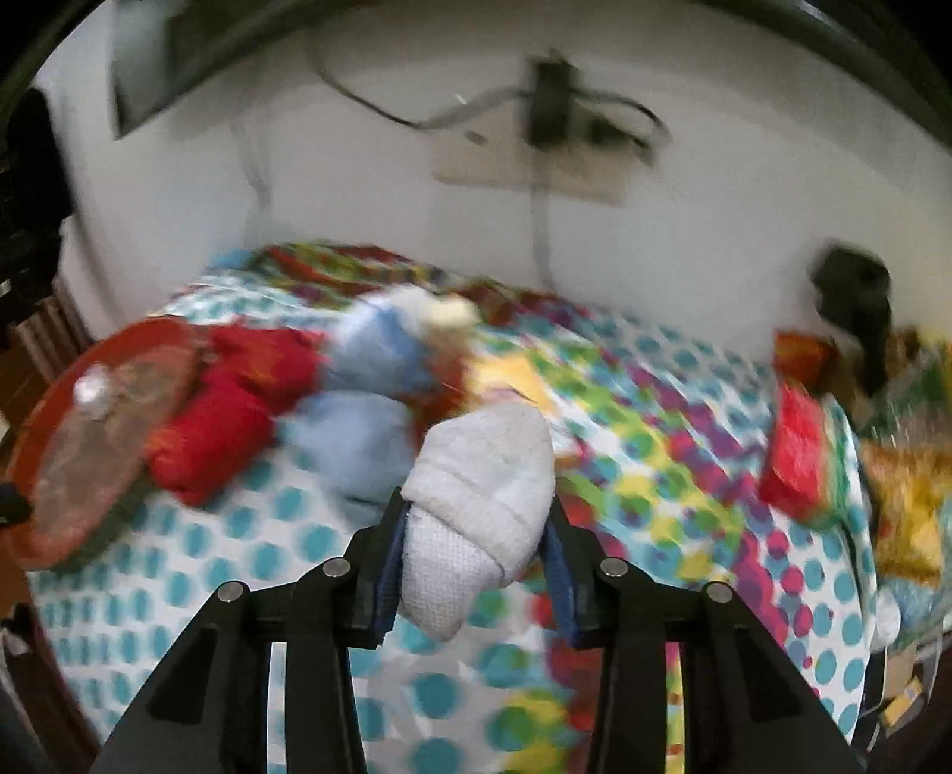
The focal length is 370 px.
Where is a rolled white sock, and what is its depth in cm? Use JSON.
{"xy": [476, 506], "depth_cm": 9.3}
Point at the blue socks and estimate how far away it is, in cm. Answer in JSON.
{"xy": [370, 358], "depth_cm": 21.9}
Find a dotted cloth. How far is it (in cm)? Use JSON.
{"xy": [179, 565], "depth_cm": 15.6}
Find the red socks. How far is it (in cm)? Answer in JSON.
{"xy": [225, 423], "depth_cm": 18.5}
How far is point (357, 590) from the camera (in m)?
0.070
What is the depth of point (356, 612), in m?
0.065
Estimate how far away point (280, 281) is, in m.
0.380
